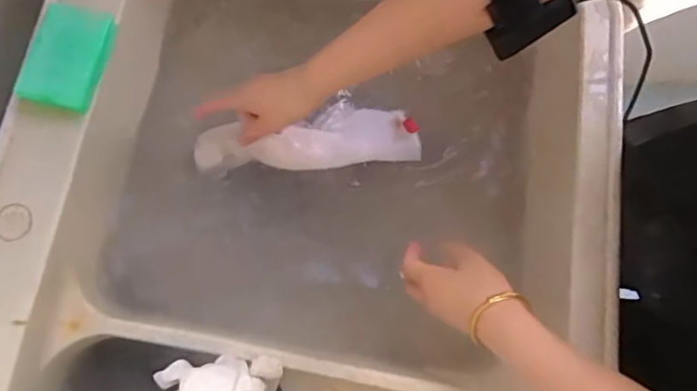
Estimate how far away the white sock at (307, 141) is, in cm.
63.3
